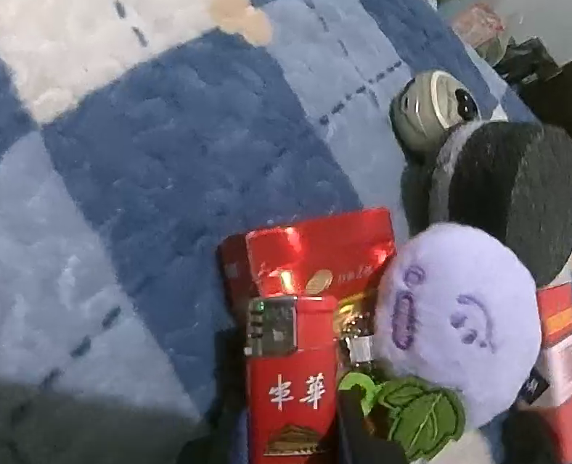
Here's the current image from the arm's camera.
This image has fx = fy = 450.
### How far from the red cigarette pack at x=315, y=257 is the small round tin at x=427, y=109 in cm?
Just about 10.8 centimeters.

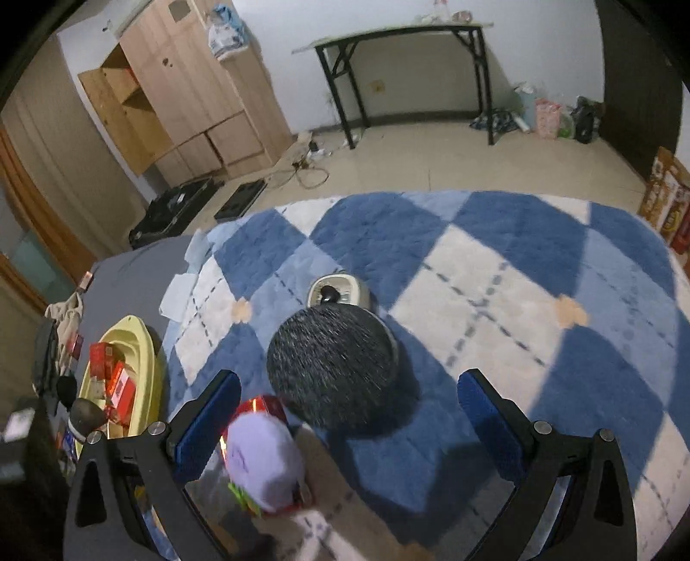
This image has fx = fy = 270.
### How far from pixel x=535, y=155 is the plush at x=263, y=462 in cm?
Just about 165.4 centimeters.

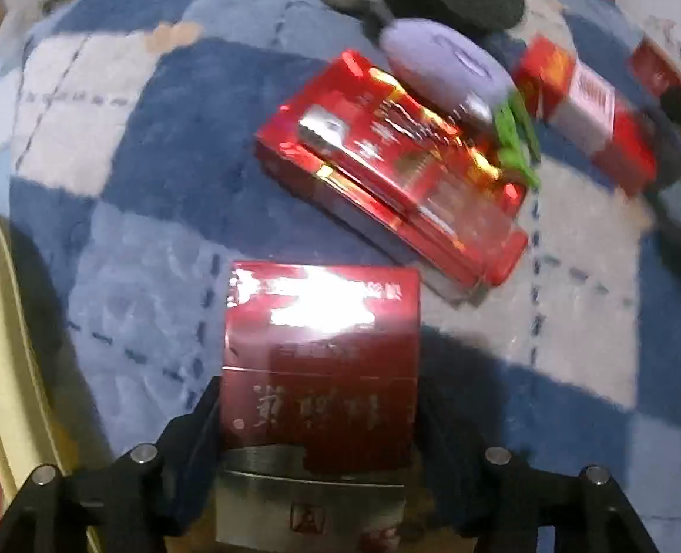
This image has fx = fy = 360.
### How far from pixel x=316, y=459 is the blue-and-white checked blanket at x=134, y=152 in cm?
Just about 13.8 centimeters.

